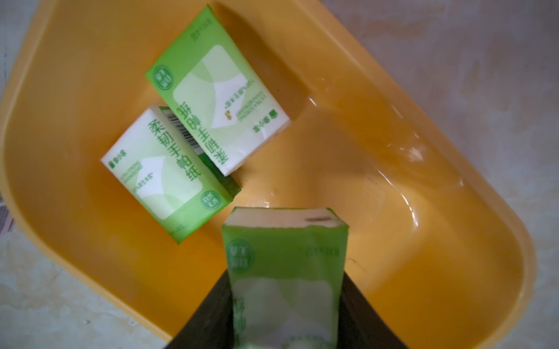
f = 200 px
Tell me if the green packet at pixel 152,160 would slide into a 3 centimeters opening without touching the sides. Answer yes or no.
No
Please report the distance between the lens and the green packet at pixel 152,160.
12.1 centimeters
